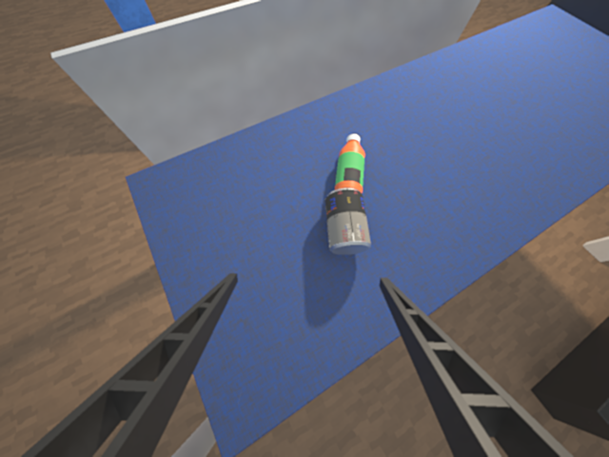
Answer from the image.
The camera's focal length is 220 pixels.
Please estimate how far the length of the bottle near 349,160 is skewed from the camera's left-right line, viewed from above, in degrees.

81

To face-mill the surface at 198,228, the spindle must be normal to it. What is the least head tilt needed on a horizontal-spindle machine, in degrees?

90

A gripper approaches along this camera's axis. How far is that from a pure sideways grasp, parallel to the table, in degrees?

68

